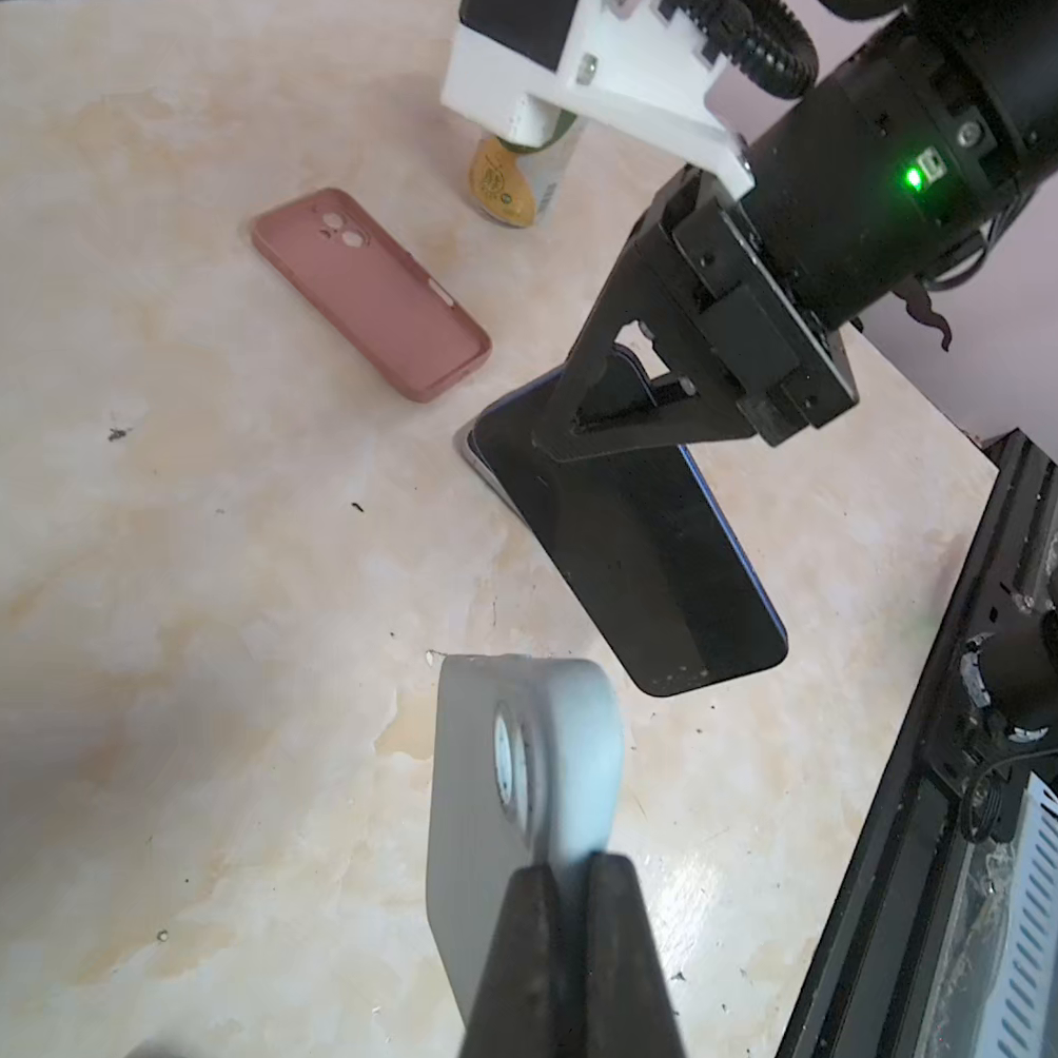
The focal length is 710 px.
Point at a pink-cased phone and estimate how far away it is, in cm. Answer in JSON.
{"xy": [320, 238], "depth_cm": 45.1}
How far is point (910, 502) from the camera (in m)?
0.583
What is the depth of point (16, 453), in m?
0.317
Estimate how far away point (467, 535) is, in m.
0.393
